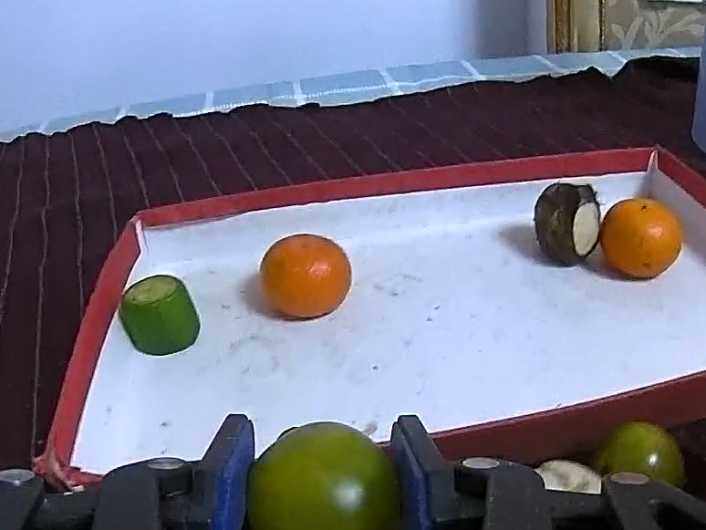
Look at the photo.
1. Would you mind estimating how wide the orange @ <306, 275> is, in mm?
42
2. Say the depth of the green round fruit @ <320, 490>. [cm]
12.0
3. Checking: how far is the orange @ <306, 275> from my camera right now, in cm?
31.2
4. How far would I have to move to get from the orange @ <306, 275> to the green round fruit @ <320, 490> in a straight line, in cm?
19.6
